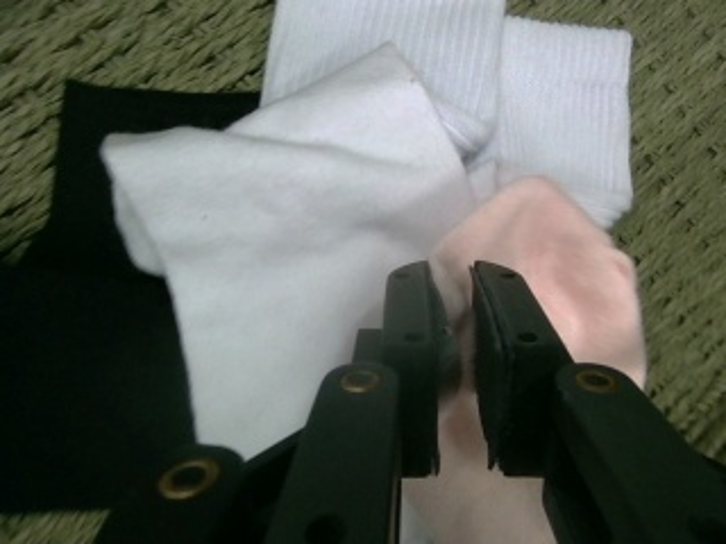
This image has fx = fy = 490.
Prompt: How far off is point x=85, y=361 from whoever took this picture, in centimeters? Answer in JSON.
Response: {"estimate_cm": 12.8}

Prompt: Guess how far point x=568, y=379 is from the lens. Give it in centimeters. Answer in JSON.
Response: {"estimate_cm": 6.9}

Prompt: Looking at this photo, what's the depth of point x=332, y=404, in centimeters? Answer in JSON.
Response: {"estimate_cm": 6.7}

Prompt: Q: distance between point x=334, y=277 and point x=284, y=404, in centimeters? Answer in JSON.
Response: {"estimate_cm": 3.2}

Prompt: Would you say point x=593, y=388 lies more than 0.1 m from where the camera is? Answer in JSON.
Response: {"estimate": false}

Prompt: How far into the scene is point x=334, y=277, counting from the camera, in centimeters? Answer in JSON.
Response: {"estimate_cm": 12.2}

